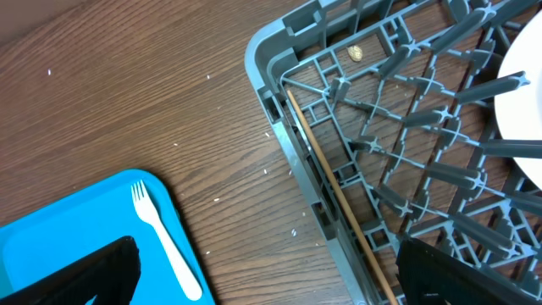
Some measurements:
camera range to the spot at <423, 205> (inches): 10.6
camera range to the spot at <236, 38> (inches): 12.5
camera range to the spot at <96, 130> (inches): 14.0
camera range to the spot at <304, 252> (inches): 12.2
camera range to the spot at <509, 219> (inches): 10.0
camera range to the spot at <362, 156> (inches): 11.5
